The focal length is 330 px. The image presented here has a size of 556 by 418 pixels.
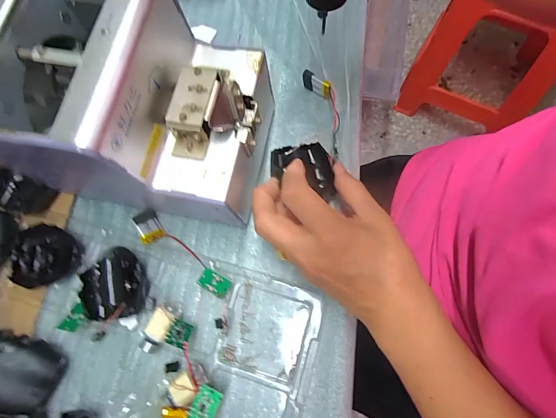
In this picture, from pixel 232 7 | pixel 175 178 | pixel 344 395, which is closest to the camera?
pixel 175 178

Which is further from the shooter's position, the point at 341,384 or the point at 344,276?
the point at 341,384

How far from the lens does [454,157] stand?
1.169 feet

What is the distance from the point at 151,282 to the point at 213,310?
61 millimetres

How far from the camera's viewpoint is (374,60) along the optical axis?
29.29 inches

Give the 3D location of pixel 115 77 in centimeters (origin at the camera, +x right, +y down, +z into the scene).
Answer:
(-9.1, -7.3, 18.8)

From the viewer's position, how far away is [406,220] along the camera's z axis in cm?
37.2

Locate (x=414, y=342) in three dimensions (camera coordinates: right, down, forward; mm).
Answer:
(94, 91, 228)

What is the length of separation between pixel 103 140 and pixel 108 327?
178 mm

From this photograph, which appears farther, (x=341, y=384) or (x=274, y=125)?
(x=274, y=125)

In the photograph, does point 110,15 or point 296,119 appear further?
point 296,119

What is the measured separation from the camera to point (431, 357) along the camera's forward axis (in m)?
0.224

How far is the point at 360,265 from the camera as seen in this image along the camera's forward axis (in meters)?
0.220

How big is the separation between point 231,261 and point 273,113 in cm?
15.0

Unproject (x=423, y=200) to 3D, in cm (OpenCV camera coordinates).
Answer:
(15.9, -1.0, 36.3)

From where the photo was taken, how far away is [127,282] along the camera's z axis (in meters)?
0.281

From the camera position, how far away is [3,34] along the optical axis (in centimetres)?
20.6

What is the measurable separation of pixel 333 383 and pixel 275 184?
0.538ft

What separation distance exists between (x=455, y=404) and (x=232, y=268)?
0.622ft

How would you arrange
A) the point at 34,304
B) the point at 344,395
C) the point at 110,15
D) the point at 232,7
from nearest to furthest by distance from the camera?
1. the point at 110,15
2. the point at 344,395
3. the point at 34,304
4. the point at 232,7

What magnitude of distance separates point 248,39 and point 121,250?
249 mm

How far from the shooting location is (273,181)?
0.274 m

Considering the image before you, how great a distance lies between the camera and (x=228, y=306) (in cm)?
28.3
